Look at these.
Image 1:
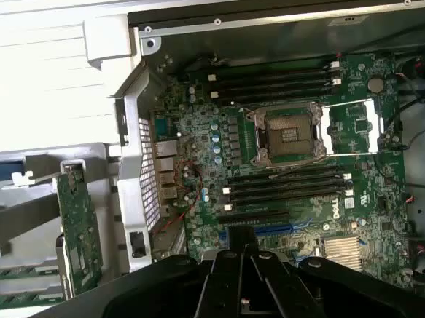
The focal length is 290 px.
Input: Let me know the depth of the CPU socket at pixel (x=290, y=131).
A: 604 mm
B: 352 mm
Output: B
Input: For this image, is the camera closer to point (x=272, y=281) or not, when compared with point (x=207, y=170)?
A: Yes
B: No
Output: A
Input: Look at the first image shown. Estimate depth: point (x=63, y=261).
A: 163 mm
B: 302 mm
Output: B
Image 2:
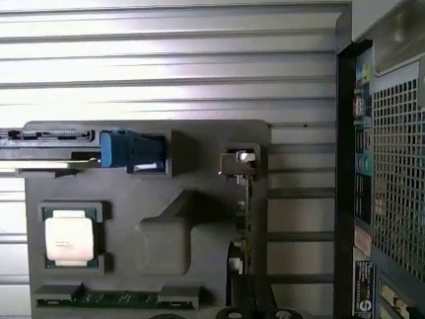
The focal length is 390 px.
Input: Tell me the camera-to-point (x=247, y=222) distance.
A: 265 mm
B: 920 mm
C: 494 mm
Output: A
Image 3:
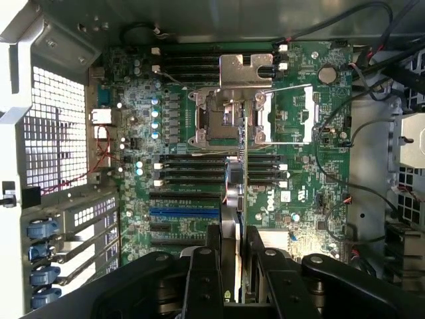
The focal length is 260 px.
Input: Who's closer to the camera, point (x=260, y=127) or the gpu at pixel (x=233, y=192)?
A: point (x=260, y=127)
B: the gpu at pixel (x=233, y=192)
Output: B
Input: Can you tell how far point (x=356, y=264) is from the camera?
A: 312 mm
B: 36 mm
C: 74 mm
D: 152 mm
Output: A
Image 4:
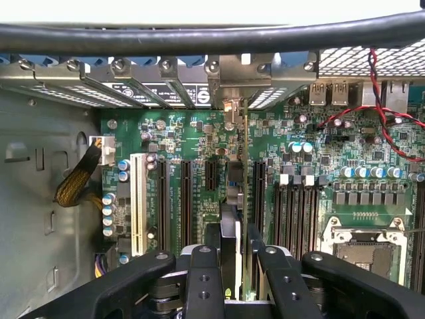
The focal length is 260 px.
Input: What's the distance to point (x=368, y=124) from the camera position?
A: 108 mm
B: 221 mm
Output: B
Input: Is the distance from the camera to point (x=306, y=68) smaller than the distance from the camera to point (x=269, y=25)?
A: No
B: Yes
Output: A
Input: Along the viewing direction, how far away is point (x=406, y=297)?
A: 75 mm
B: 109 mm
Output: A
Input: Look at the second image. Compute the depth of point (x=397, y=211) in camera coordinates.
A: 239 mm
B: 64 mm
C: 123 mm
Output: A
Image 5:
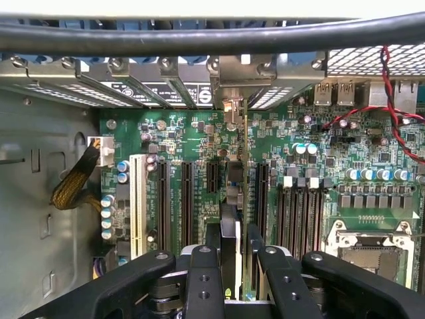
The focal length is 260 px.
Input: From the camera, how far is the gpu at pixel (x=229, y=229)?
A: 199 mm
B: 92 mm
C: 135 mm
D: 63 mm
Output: C
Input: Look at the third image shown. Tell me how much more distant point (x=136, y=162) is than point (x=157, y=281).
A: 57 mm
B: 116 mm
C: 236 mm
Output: C
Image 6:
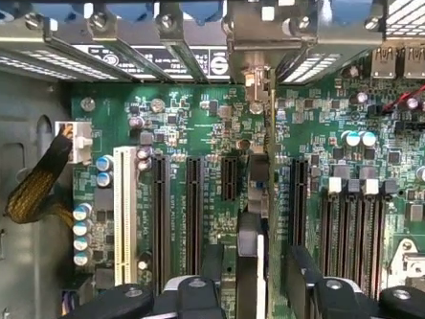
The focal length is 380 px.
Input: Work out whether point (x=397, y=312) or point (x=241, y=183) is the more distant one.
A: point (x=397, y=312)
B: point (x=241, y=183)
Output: B
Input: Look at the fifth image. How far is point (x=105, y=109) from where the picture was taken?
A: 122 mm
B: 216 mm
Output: B
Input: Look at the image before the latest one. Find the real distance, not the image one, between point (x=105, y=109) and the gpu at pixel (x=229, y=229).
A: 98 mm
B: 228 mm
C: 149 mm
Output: C
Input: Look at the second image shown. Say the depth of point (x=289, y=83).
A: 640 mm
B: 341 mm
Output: B
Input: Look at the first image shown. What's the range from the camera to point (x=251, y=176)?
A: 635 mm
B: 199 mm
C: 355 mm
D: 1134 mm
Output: C
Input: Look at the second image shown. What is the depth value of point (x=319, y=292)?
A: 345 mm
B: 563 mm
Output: A
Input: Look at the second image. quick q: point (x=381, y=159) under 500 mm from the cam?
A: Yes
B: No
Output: A
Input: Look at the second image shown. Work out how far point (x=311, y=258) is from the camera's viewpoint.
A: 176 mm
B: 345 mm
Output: B
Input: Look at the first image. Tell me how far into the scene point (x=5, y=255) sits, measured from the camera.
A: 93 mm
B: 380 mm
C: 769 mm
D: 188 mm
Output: B
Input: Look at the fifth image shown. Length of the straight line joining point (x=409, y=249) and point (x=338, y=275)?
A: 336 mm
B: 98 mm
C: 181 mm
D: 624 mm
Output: C
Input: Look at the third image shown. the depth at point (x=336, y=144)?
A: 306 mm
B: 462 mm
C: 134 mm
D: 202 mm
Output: A
